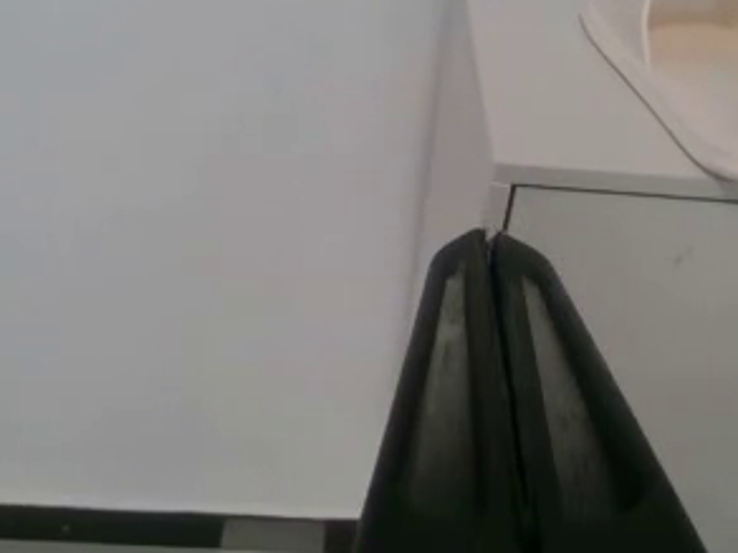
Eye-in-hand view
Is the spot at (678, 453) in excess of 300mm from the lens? yes
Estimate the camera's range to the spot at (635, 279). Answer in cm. It's roughly 42.8cm from the lens.
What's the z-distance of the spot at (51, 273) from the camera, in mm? About 829mm from the camera.
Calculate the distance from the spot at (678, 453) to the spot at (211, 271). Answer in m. Roughly 0.482m in a straight line.
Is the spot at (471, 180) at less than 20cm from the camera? no
